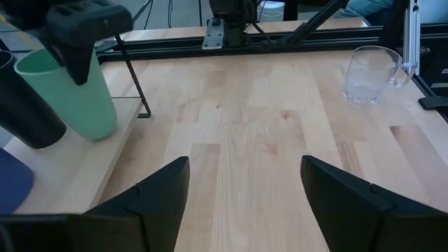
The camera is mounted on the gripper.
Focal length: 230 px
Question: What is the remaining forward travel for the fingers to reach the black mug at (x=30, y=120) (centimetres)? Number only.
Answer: 20.3

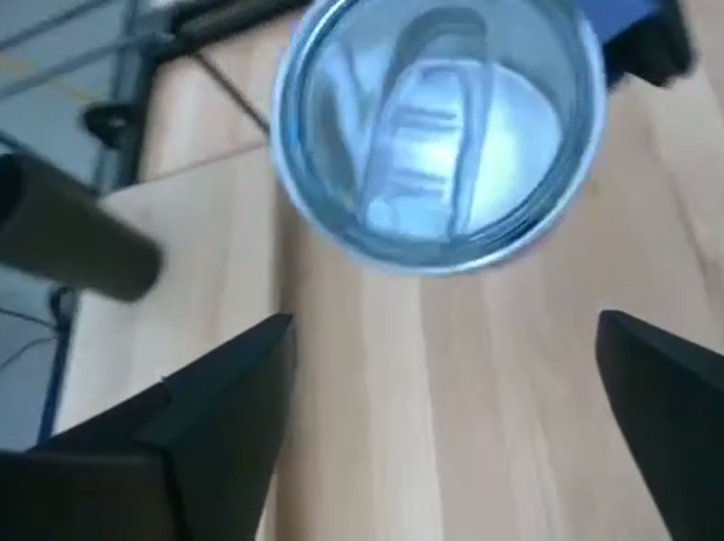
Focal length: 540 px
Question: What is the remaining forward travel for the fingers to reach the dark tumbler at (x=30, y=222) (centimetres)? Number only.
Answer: 22.7

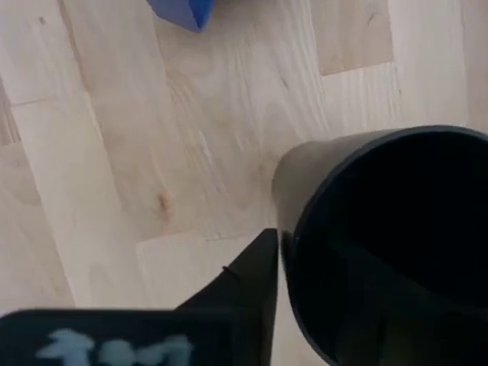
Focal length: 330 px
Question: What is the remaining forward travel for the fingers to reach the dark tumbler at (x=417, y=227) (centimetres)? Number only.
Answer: 1.6

